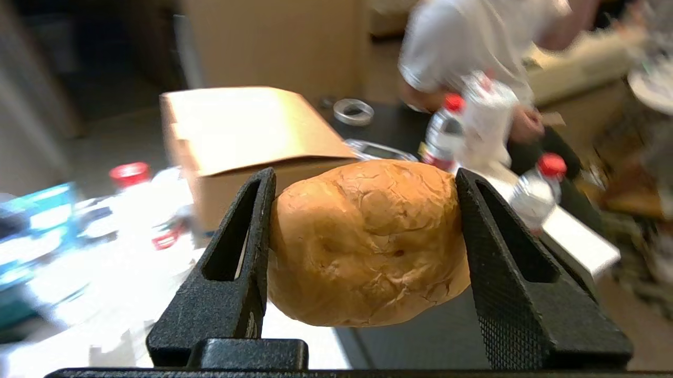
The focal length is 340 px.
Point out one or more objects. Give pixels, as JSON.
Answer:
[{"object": "person", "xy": [473, 41]}, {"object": "cardboard box", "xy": [247, 132]}]

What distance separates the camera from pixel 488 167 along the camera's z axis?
28.41 inches
